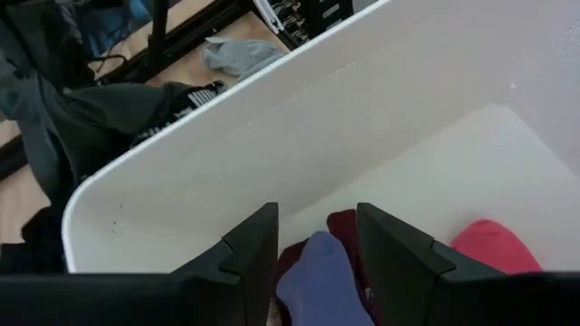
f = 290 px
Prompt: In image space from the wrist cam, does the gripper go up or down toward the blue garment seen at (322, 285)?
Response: Down.

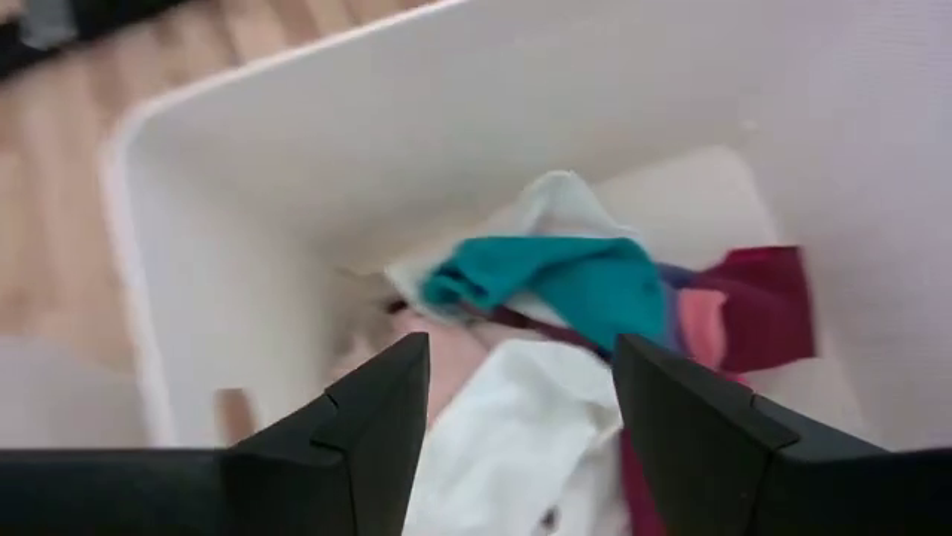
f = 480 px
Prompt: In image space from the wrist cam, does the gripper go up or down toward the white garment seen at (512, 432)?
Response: Down.

